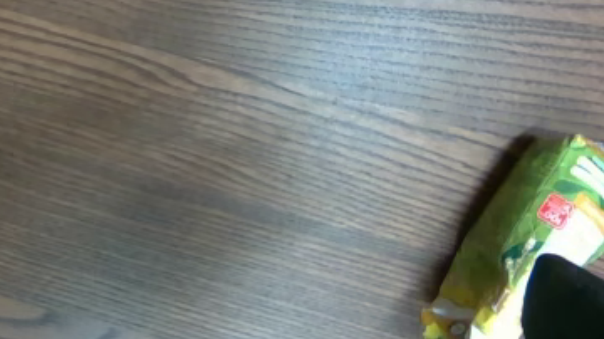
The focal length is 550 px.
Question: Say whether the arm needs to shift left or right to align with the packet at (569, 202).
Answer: Right.

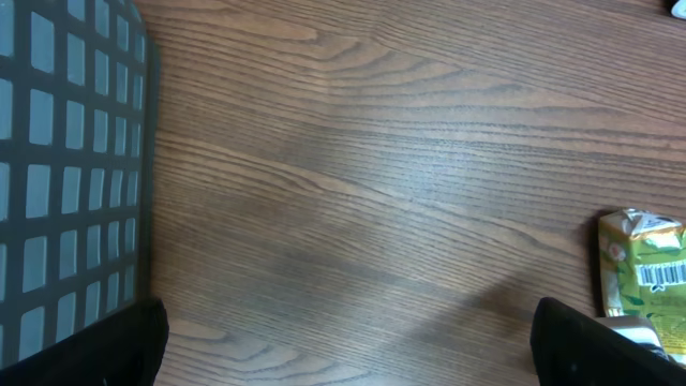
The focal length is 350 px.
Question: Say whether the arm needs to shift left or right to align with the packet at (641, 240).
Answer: Right.

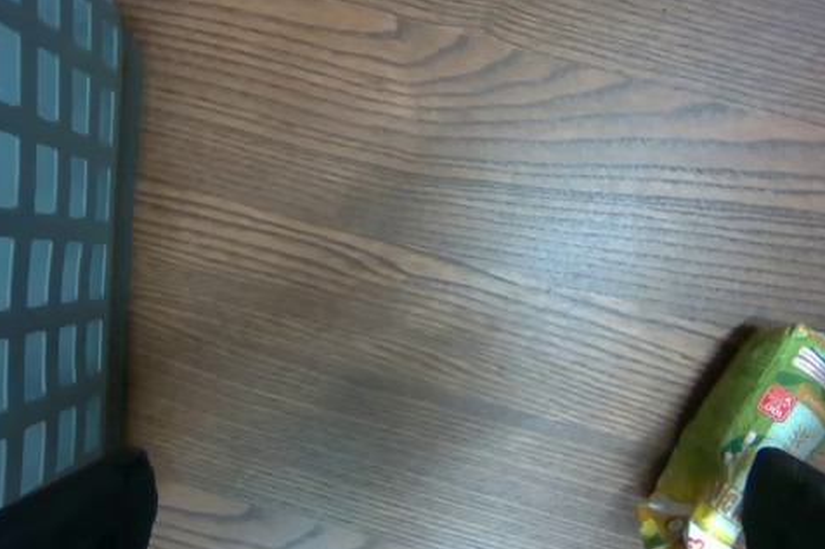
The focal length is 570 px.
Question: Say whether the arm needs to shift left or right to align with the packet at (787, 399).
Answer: Right.

